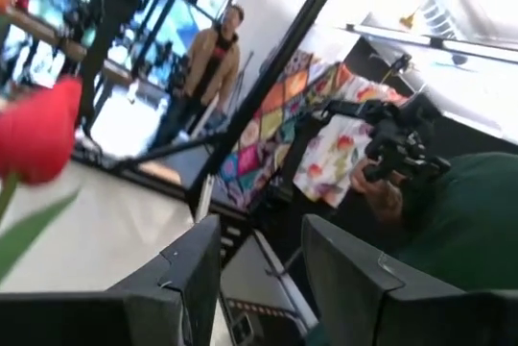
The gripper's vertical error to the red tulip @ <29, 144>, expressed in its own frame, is 2.8 centimetres up.
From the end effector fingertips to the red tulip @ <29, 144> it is 8.9 centimetres.
